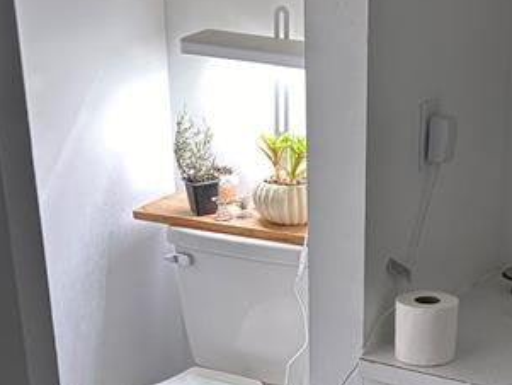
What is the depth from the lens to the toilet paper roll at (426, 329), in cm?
180.8
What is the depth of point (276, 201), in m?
2.400
